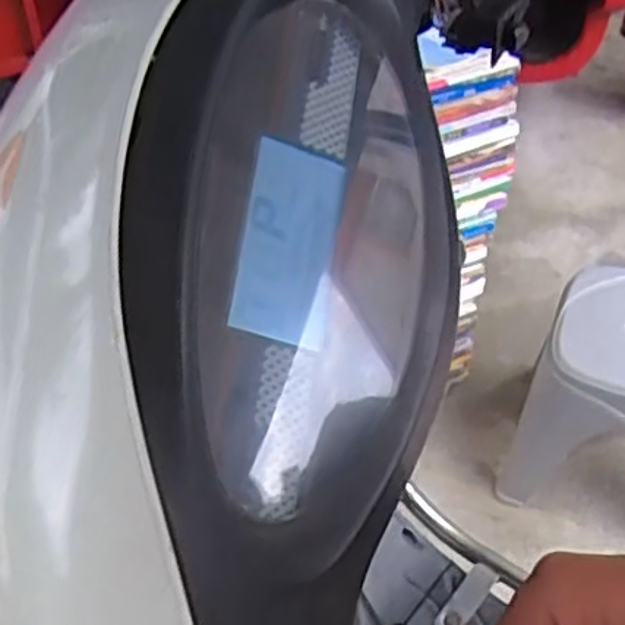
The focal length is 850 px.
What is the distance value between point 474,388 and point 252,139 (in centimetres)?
117.0

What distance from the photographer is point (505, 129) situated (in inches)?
47.44

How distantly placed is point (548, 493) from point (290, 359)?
104.8cm

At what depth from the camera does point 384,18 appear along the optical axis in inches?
14.74

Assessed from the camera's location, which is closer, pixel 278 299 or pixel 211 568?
pixel 211 568

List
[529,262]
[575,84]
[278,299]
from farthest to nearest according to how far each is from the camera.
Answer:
[575,84]
[529,262]
[278,299]

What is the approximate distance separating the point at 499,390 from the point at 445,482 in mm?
227

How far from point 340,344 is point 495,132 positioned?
0.94 meters

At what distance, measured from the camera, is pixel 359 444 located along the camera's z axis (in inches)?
12.19

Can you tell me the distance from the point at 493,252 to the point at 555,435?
18.48 inches

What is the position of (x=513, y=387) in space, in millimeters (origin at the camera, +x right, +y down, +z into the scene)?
(350, 130, 1469)

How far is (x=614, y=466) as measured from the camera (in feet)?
4.14

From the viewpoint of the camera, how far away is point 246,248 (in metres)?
0.33

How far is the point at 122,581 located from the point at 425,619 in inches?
28.27

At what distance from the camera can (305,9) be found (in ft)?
1.20

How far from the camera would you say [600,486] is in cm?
125.6

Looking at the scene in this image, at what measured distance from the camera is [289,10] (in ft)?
1.17

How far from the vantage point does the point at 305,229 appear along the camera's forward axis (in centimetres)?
34.1

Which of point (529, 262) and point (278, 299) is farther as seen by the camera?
point (529, 262)

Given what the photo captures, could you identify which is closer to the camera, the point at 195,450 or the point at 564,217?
the point at 195,450

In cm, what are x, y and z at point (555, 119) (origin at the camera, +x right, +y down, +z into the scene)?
(56.2, -44.7, 196.0)

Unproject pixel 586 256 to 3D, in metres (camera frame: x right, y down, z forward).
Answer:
(0.545, -0.111, 1.678)

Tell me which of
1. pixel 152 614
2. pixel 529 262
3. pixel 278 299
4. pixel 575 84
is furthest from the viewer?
pixel 575 84
